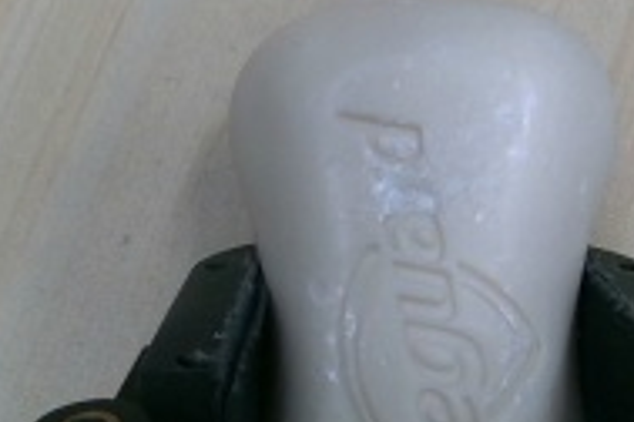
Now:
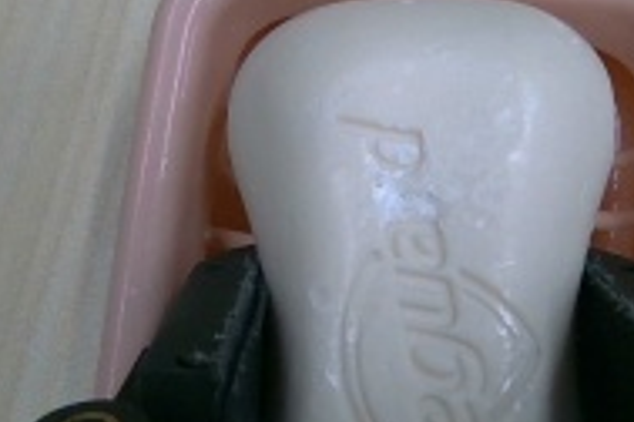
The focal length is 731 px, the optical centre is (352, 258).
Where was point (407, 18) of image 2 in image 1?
moved
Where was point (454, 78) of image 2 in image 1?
moved
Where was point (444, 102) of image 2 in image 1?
moved
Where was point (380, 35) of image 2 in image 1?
moved
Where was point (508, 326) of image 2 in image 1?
moved
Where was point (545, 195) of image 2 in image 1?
moved
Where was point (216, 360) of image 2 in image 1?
on the gripper
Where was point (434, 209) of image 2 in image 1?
moved
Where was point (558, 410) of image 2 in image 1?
on the gripper
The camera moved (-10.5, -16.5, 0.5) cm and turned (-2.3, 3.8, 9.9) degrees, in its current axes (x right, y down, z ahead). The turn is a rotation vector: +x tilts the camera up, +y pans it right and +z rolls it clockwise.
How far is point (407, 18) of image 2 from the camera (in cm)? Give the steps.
Same point in image 1: it moved, so can't triangulate
Depth ≈ 8.0 cm
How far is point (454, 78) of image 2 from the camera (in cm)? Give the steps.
Same point in image 1: it moved, so can't triangulate
Depth ≈ 7.5 cm
